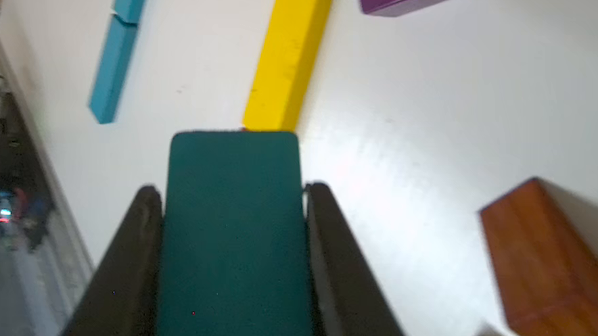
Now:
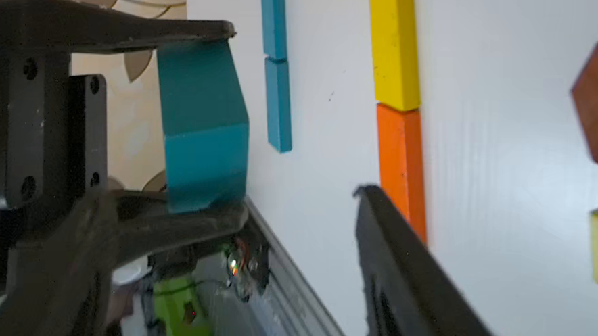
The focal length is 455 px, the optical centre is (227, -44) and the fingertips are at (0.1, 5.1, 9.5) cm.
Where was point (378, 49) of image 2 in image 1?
[264, 72]
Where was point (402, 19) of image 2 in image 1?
[305, 52]
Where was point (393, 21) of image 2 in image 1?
[294, 52]
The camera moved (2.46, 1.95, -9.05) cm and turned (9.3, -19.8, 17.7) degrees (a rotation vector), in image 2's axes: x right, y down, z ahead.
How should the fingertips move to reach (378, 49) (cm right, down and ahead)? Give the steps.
Match in image 1: (264, 72)
Lens distortion: small
With the camera's turn undone = (264, 72) rotated by (-9.3, 19.8, -17.7) degrees = (493, 126)
Disparity in x = 493 - 378 = 115 px
Pixels from centre = 493 - 227 = 266 px
Depth = (focal length * move right - pixels from centre * move ahead) / disparity = (455 * 2.46 - 266 * (-9.05)) / 115 = (1119.3 - (-2407.3)) / 115 = 3526.6 / 115 = 30.7 cm
Right of the camera: about 10.2 cm
Down from the camera: about 5.8 cm
Offset = (right, down, depth) - fingertips = (10.2, 5.8, 30.7) - (0.1, 5.1, 9.5) = (10.1, 0.7, 21.2) cm
If I closed now, would that point be between the fingertips? no
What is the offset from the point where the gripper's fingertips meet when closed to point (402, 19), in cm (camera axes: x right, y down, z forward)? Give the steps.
Match in image 1: (305, 52)
Lens distortion: small
With the camera's turn undone = (305, 52) rotated by (-9.3, 19.8, -17.7) degrees = (537, 91)
Disparity in x = 537 - 402 = 135 px
Pixels from centre = 537 - 227 = 310 px
Depth = (focal length * move right - pixels from centre * move ahead) / disparity = (455 * 2.46 - 310 * (-9.05)) / 135 = (1119.3 - (-2805.5)) / 135 = 3924.8 / 135 = 29.1 cm
Right of the camera: about 11.2 cm
Down from the camera: about 3.7 cm
Offset = (right, down, depth) - fingertips = (11.2, 3.7, 29.1) - (0.1, 5.1, 9.5) = (11.1, -1.4, 19.6) cm
If I closed now, would that point be between the fingertips? no
